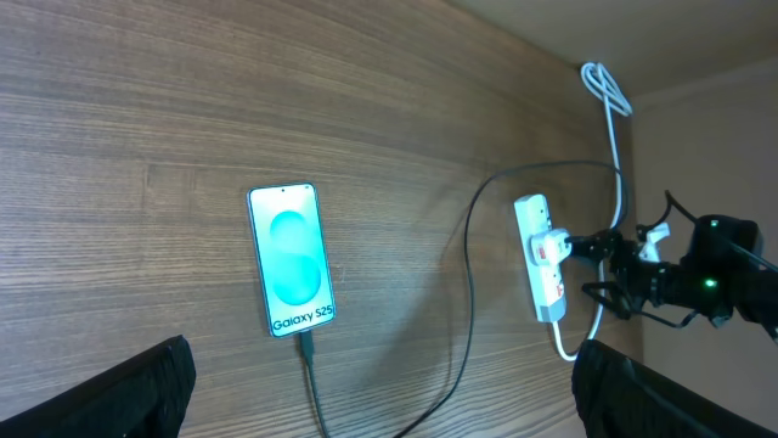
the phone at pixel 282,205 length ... 144 mm
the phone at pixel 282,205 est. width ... 67 mm
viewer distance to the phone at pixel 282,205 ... 383 mm
